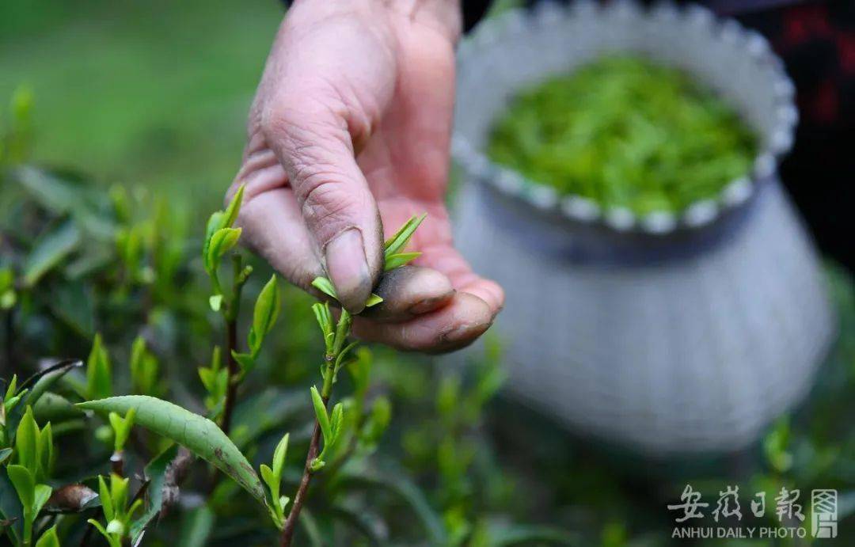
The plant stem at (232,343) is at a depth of 0.406 m.
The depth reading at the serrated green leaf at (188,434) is 0.367 m.
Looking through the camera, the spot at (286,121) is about 0.426 m away.
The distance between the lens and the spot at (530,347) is 0.673 m.
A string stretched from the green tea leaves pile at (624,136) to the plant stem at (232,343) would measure 0.361 m.
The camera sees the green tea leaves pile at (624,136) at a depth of 0.709 m.
